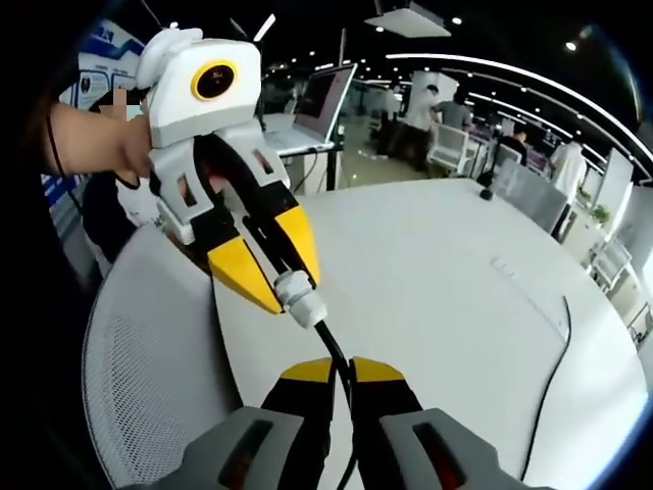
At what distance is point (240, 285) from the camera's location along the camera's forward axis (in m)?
0.102

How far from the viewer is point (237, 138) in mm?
125

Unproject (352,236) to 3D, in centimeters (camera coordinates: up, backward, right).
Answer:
(3.8, -46.7, 3.7)

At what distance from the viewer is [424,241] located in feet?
1.556

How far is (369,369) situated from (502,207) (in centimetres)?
99.5

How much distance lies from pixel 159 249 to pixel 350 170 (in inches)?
113.43

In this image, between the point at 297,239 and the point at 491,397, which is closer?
the point at 297,239

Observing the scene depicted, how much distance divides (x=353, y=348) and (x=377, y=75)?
5.632 m

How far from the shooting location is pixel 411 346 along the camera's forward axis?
10.93 inches

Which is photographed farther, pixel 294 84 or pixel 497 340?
pixel 294 84

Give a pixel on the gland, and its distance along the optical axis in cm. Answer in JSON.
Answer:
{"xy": [302, 297], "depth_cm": 11.0}

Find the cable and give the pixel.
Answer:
(328, 341)

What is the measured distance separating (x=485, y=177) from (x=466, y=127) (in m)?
0.877

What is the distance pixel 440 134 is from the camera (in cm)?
216.6

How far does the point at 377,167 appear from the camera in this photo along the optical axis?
120.18 inches

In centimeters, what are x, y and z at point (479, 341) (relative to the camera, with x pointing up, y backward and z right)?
(-14.4, -27.8, 23.7)

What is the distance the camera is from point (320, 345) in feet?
0.903

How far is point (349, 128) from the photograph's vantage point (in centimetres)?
427.4

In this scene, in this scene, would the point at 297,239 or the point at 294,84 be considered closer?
the point at 297,239
